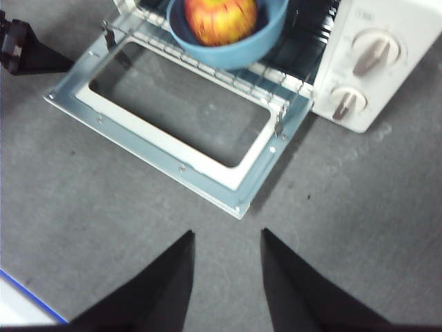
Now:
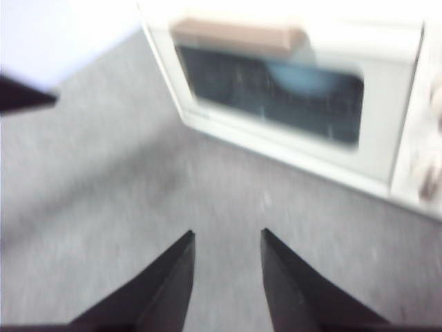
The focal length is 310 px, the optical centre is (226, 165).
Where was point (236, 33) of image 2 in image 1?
out of view
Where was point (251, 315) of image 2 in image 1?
[198, 203]
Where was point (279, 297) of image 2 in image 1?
on the gripper
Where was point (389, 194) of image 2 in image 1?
[312, 108]
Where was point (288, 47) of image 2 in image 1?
out of view
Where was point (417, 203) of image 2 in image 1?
[331, 119]
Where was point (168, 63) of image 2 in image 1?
out of view
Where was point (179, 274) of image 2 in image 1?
on the gripper
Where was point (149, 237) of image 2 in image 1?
[105, 141]
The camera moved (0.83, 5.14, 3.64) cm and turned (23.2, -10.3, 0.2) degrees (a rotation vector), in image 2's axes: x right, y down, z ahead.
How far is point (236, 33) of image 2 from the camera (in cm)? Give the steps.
In image 1: out of view, so can't triangulate
Depth ≈ 26.8 cm
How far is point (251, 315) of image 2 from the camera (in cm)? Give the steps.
In image 1: (198, 203)
Lens distortion: small
Corrected for the turn = (198, 203) rotated by (-23.2, 10.3, -0.2) degrees = (255, 346)
Disparity in y = 346 - 315 = 31 px
Pixels from centre = 346 - 165 = 181 px
Depth = (focal length · move down - pixels from centre · move ahead) / disparity = (310 · 5.14 - 181 · 3.64) / 31 = (1593.4 - 658.84) / 31 = 934.56 / 31 = 30.1 cm
